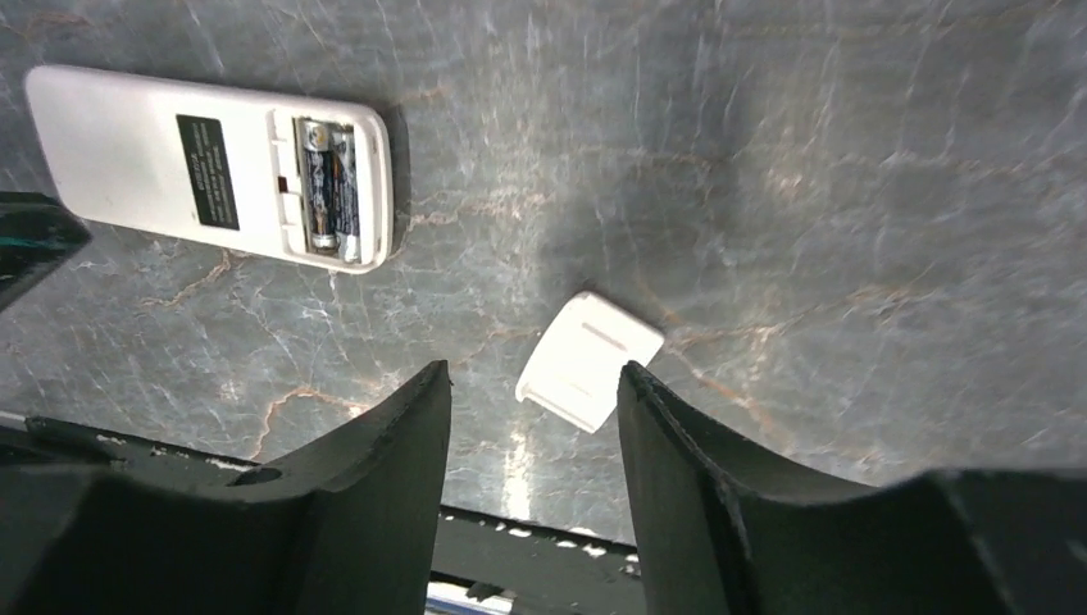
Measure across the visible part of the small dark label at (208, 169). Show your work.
True size ≈ 3.6 cm
Endpoints: (197, 116), (221, 226)
Apparent size = √((221 - 197)² + (226 - 116)²) = 113 px
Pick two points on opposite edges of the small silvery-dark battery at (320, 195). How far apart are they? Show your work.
True size ≈ 4.2 cm
Endpoints: (312, 120), (326, 250)
Apparent size = √((326 - 312)² + (250 - 120)²) = 131 px
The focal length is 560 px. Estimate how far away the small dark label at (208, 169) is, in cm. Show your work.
Depth = focal length · true size / apparent size = 560 · 3.6 / 113 = 17.8 cm
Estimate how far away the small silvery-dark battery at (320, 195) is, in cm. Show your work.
Depth = focal length · true size / apparent size = 560 · 4.2 / 131 = 18.0 cm
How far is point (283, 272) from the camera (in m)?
0.215
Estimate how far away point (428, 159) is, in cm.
18.0
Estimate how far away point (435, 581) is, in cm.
27.1
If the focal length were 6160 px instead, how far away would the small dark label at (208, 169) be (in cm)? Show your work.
Depth = focal length · true size / apparent size = 6160 · 3.6 / 113 = 196.2 cm
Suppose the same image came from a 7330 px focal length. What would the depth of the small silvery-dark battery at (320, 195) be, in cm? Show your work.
Depth = focal length · true size / apparent size = 7330 · 4.2 / 131 = 235.0 cm
